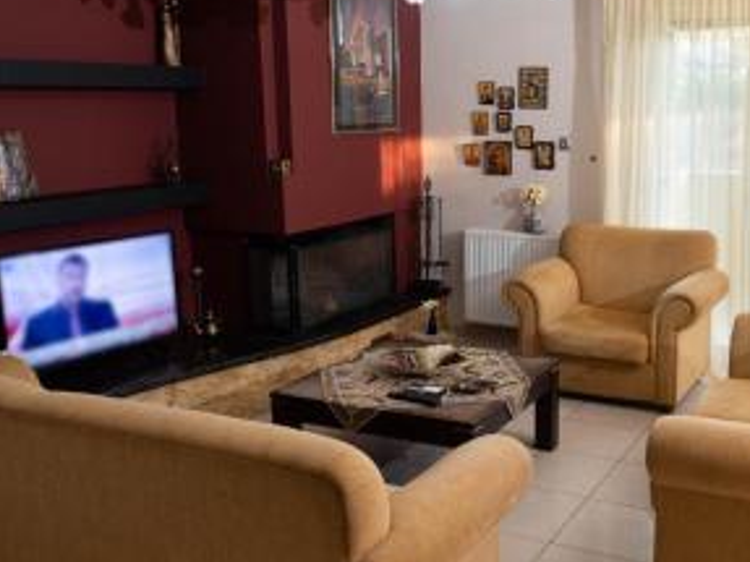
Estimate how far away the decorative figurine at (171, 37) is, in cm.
479.7
